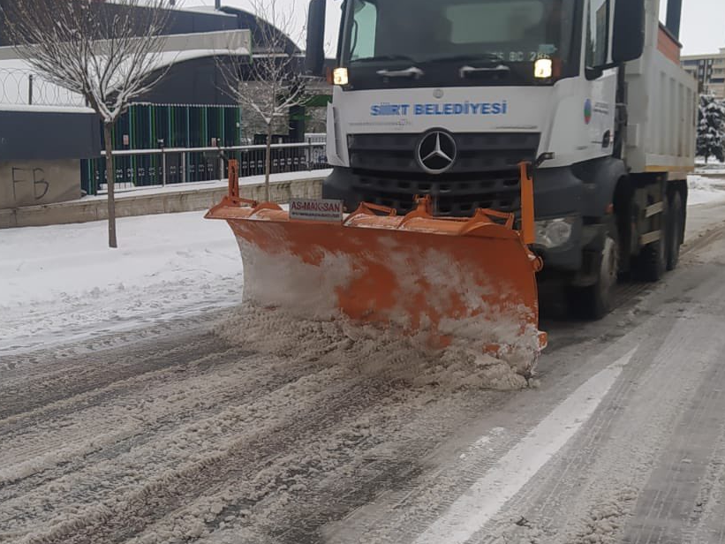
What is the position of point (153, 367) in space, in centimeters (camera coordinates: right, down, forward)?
(-164, 75, 703)

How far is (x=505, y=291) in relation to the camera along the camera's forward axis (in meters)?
6.77

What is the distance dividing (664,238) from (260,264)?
6435mm

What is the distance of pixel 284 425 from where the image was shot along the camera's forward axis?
219 inches

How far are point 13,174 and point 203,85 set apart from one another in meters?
9.55

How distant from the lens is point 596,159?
8.40 meters

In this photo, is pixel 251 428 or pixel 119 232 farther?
pixel 119 232

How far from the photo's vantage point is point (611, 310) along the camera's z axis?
9872 millimetres

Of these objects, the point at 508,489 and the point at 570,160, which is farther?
the point at 570,160

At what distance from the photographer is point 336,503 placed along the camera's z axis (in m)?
4.38

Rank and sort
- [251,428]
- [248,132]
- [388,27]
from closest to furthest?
[251,428] < [388,27] < [248,132]

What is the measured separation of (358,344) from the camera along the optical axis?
732 cm

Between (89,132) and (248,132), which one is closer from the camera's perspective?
(89,132)

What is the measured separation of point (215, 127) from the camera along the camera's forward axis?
77.5 feet

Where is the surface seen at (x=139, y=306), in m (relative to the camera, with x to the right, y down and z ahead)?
(-2.43, 0.38, 9.78)

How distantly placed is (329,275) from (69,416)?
2.74 metres

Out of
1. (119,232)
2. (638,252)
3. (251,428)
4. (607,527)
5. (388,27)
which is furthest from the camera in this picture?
(119,232)

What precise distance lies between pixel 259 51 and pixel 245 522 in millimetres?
23121

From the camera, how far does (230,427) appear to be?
5488mm

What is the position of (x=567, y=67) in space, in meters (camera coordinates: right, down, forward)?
(1.67, -1.67, 7.64)

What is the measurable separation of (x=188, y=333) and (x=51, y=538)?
456 cm

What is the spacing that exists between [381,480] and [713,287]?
8.16 metres

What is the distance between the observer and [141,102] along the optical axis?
2091 cm
